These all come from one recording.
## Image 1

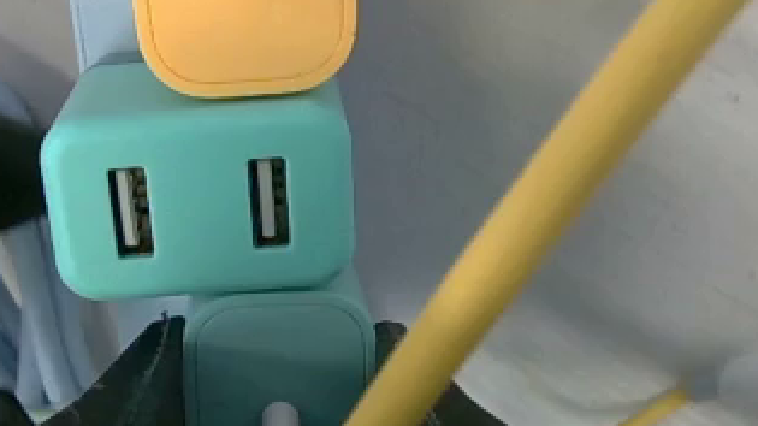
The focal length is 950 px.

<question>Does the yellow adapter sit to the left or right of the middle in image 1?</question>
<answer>left</answer>
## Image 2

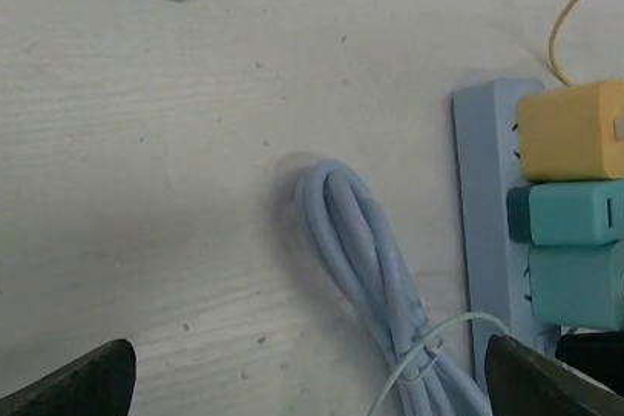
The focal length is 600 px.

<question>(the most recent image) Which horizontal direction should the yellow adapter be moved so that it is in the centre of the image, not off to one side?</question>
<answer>left</answer>
